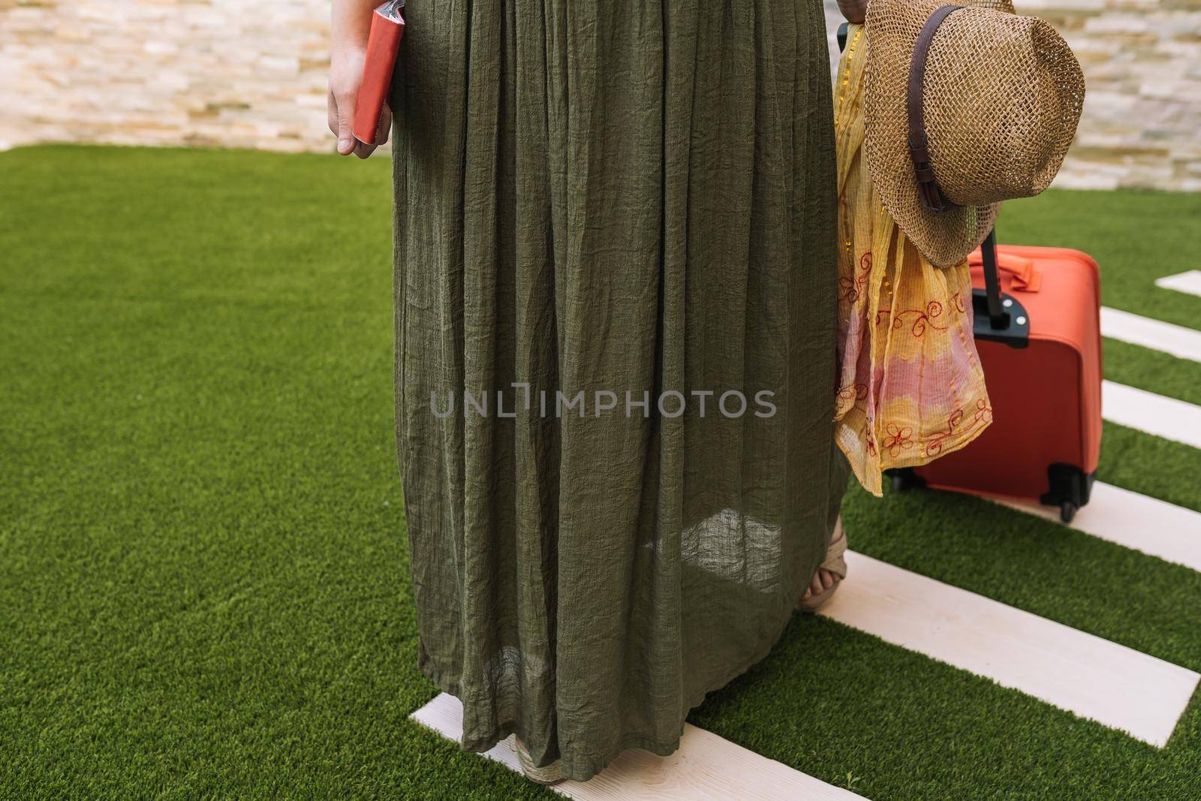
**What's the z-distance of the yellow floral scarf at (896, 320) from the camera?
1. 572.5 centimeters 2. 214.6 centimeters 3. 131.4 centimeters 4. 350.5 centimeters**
2.

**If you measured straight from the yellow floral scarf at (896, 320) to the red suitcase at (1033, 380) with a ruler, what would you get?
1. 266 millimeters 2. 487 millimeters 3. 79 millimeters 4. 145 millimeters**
2.

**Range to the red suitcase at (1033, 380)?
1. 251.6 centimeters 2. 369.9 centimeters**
1.

